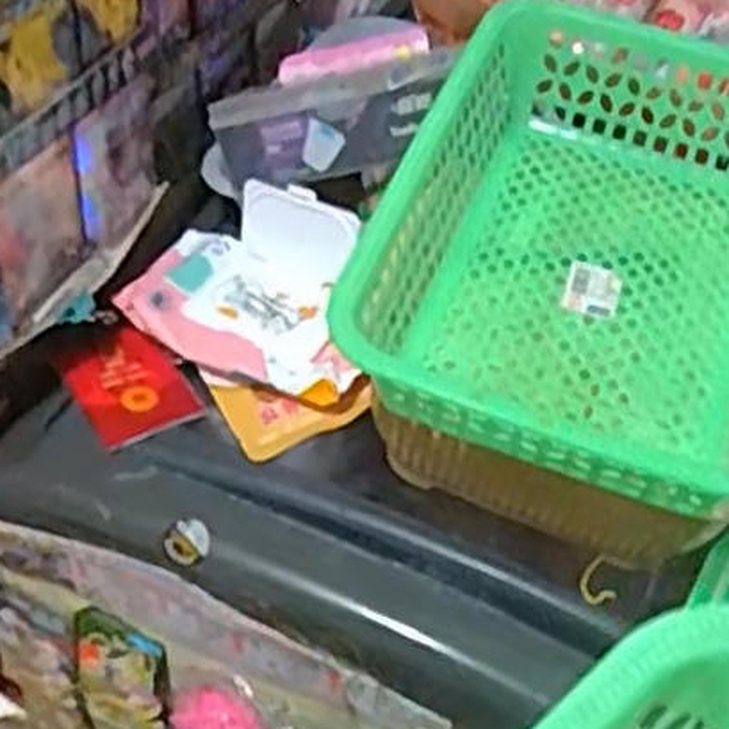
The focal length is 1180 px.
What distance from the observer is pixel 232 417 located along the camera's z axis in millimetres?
713

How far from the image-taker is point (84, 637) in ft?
2.430

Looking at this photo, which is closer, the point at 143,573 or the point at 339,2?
the point at 143,573

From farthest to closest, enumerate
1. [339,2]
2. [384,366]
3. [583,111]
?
[339,2], [583,111], [384,366]

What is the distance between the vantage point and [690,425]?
23.59 inches

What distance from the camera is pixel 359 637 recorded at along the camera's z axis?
65.7 cm

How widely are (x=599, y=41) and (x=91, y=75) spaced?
0.300 meters

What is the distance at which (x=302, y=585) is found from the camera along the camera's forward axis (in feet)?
2.165

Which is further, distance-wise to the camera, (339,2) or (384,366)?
(339,2)

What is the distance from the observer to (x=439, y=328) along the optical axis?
620 millimetres

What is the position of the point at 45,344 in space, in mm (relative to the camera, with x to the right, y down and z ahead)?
(-199, -12, 748)

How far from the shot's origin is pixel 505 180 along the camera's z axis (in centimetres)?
68.9

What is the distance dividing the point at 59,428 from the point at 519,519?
281 mm

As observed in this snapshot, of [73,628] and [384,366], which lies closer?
[384,366]

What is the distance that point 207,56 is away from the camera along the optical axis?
2.643 ft

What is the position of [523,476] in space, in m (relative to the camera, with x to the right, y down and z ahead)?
(0.089, 0.063, 0.658)

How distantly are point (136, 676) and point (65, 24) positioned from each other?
39.1 cm

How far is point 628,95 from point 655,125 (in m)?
0.025

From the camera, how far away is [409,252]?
617 millimetres

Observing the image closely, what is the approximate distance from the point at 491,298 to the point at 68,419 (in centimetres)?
27.0

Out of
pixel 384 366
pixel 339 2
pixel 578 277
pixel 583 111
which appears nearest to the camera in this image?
pixel 384 366

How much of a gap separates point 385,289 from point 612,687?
330 mm

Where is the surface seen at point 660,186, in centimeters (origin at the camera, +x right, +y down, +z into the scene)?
(17.8, -10.7, 70.2)
